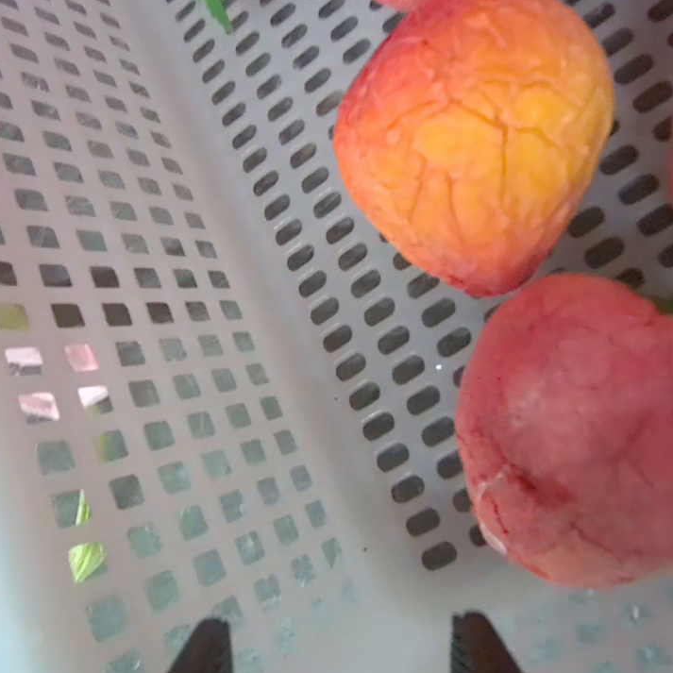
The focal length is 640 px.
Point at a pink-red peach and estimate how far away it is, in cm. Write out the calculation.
Location: (615, 428)
Edges: (535, 573), (667, 316)
Apparent size = √((667 - 535)² + (573 - 316)²) = 289 px
Physical size ≈ 5.8 cm
Distance from the camera = focal length · physical size / apparent size = 640 · 5.8 / 289 = 12.8 cm
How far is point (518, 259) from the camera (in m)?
0.143
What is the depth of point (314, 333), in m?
0.206
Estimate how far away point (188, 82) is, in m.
0.234
